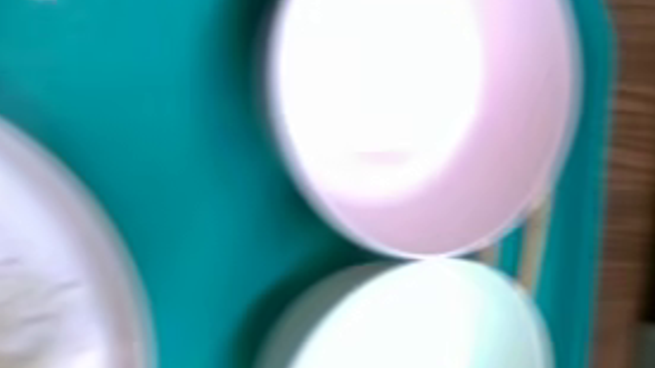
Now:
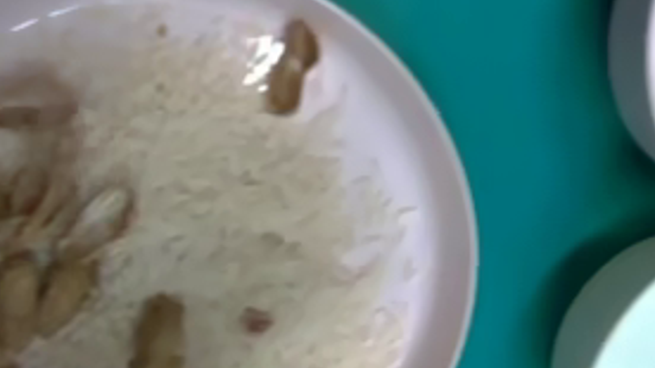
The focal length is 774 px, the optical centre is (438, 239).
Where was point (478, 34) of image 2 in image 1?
[118, 99]
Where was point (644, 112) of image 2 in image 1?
[289, 162]
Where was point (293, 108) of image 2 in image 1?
out of view
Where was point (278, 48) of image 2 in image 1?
out of view
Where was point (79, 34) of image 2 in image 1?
out of view
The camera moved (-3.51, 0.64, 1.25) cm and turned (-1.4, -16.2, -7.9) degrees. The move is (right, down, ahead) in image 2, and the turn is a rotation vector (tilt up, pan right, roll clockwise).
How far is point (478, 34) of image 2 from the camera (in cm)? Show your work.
Match in image 1: (118, 99)
Lens distortion: small
Without the rotation = (118, 99) rotated by (1.4, 16.2, 7.9) degrees = (373, 64)
Disparity in x = 373 - 478 = -105 px
Pixels from centre = 373 - 438 = -65 px
Depth = (focal length · move right - pixels from centre · move ahead) / disparity = (774 · (-3.51) - (-65) · 1.25) / (-105) = (-2716.74 - (-81.25)) / (-105) = -2635.49 / (-105) = 25.1 cm
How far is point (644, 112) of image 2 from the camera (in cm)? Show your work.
Match in image 1: (289, 162)
Lens distortion: small
Without the rotation = (289, 162) rotated by (1.4, 16.2, 7.9) degrees = (522, 139)
Disparity in x = 522 - 644 = -122 px
Pixels from centre = 522 - 438 = 84 px
Depth = (focal length · move right - pixels from centre · move ahead) / disparity = (774 · (-3.51) - 84 · 1.25) / (-122) = (-2716.74 - 105) / (-122) = -2821.74 / (-122) = 23.1 cm
